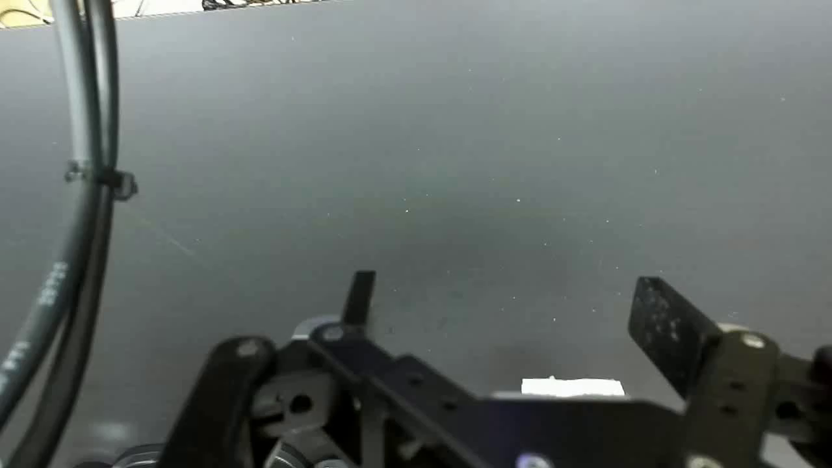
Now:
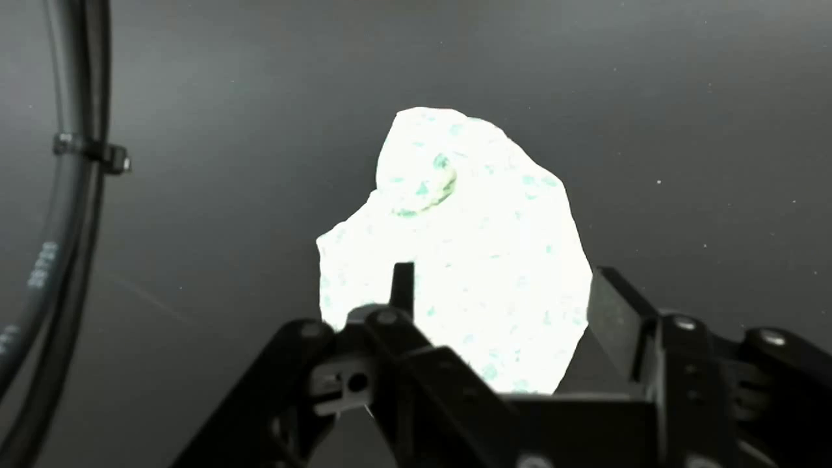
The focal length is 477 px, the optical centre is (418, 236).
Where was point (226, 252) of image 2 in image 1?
[225, 217]
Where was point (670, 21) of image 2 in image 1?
[534, 91]
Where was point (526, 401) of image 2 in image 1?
on the gripper
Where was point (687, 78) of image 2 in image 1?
[542, 132]
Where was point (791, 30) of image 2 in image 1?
[616, 106]
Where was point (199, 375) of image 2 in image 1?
[207, 294]
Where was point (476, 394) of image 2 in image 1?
on the gripper
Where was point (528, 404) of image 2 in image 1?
on the gripper
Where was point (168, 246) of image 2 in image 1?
[186, 210]
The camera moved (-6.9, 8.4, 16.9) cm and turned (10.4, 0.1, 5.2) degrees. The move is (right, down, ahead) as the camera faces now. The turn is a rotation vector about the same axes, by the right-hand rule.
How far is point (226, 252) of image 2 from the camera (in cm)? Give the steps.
Match in image 1: (225, 217)
Lens distortion: small
With the camera's turn undone = (225, 217) rotated by (-10.4, -0.1, -5.2) degrees = (225, 322)
Disparity in y = 322 - 252 = 70 px
Pixels from centre = 322 - 236 = 86 px
Depth = (focal length × move down - pixels from centre × move ahead) / disparity = (477 × 8.4 - 86 × 16.9) / 70 = (4006.8 - 1453.4) / 70 = 2553.4 / 70 = 36.5 cm
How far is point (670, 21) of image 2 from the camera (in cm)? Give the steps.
Match in image 1: (534, 91)
Lens distortion: small
With the camera's turn undone = (534, 91) rotated by (-10.4, -0.1, -5.2) degrees = (519, 172)
Disparity in x = 519 - 670 = -151 px
Pixels from centre = 519 - 418 = 101 px
Depth = (focal length × move right - pixels from centre × move ahead) / disparity = (477 × (-6.9) - 101 × 16.9) / (-151) = (-3291.3 - 1706.9) / (-151) = -4998.2 / (-151) = 33.1 cm
